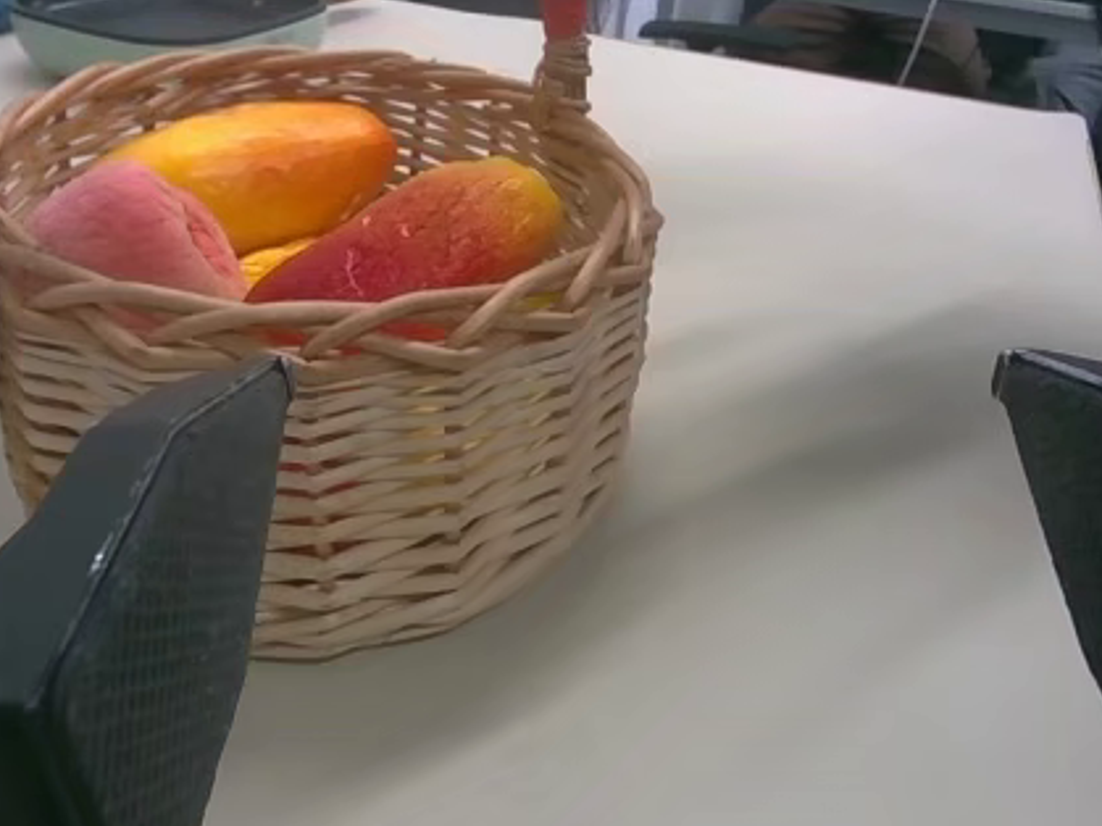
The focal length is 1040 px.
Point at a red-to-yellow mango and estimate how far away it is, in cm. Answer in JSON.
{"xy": [280, 169], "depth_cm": 32.3}
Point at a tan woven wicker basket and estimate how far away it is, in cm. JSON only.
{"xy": [456, 440], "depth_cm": 23.6}
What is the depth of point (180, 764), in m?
0.069
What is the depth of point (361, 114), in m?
0.347
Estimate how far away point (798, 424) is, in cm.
36.7
